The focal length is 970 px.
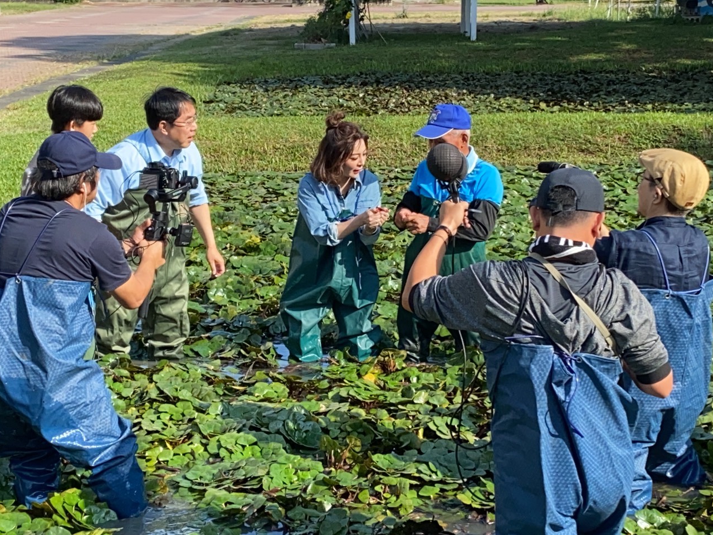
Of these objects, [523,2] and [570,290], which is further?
[523,2]

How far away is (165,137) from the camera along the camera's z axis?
5.53 metres

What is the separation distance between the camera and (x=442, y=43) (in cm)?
2722

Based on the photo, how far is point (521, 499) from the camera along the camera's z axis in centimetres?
311

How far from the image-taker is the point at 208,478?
4.43 meters

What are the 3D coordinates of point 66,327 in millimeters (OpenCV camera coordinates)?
(-1110, 229, 3716)

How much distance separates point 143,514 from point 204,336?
235 centimetres

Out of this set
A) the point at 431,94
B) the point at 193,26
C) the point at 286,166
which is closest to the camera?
the point at 286,166

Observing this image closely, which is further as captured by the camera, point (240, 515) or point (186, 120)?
point (186, 120)

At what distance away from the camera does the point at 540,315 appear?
305 centimetres

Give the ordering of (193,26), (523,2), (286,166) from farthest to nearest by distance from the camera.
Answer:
1. (523,2)
2. (193,26)
3. (286,166)

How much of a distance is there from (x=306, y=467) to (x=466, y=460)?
760 mm

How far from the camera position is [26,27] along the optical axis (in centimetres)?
3655

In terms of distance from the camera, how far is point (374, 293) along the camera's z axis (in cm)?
595

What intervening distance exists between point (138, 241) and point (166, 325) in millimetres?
1756

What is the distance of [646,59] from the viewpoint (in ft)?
71.1

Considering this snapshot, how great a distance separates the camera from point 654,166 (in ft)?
12.7

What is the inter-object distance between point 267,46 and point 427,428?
24.1 metres

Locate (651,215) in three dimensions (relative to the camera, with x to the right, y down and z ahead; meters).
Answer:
(1.21, -0.21, 4.00)

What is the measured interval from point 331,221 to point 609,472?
113 inches

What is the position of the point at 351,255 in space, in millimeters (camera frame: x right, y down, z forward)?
(-32, -71, 5797)

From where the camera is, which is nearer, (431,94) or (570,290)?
(570,290)

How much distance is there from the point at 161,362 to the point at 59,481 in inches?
66.8
